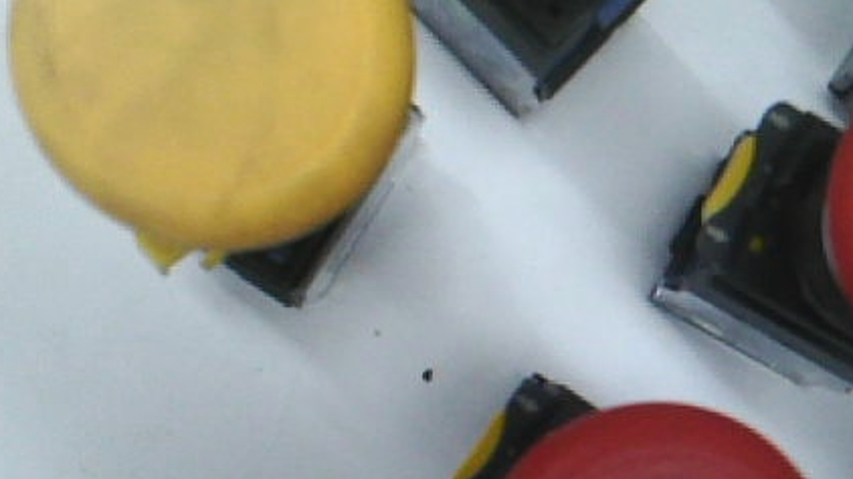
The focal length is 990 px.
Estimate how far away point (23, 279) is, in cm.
16.4
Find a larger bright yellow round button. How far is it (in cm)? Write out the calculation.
Pixel: (213, 69)
Edges: (17, 84), (411, 84)
Size in pixels = 411 - 17 = 394 px
Real size ≈ 3.7 cm
Distance = focal length × real size / size in pixels = 990 × 3.7 / 394 = 9.3 cm
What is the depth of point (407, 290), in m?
0.172
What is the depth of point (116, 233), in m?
0.166
